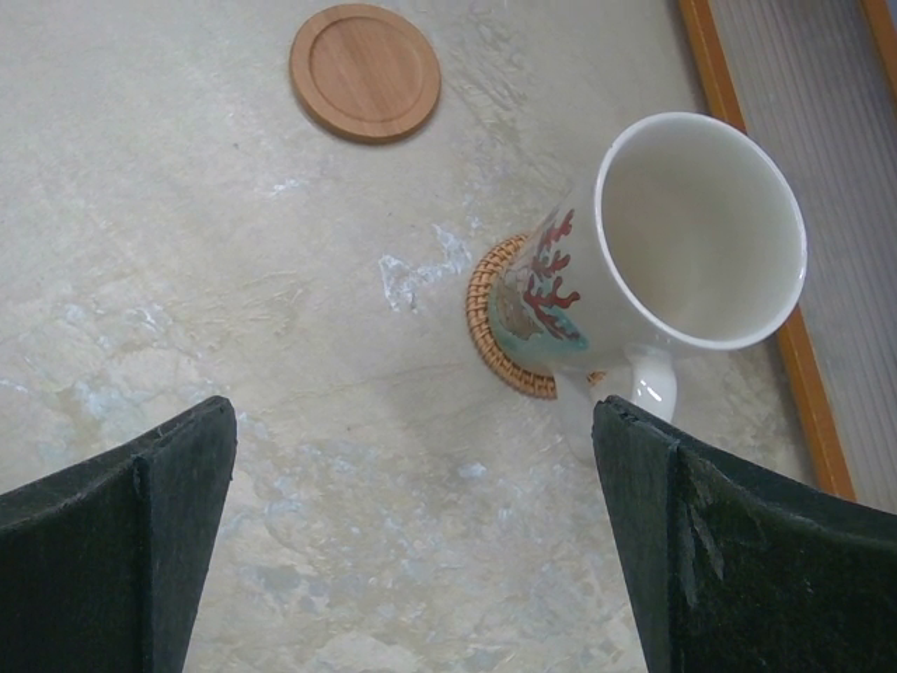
[request] Advance the TCP 30cm along its approach direction: would it remain short of the woven coaster at column 534, row 384?
[reply] No
[request] Give me the range from the camera to the cream mug at column 655, row 276. Roughly is fine.
[reply] Maybe 31cm.
[request] By how much, and which way, is the cream mug at column 655, row 276 off to the side of the gripper? Roughly is fine.
[reply] 12cm to the right.
[request] Is the woven coaster at column 534, row 384 leftwards compared to the claw?
[reply] No
